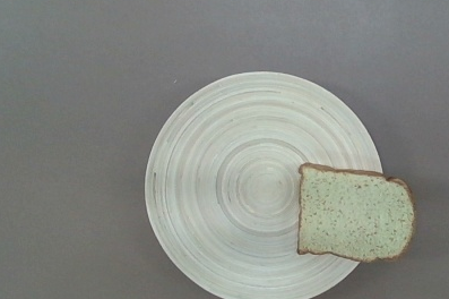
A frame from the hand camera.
The bread at (356, 213) less wide than 27 centimetres? True or false? True
Where along the depth axis is the plate, counting from the camera? Around 56.5 centimetres
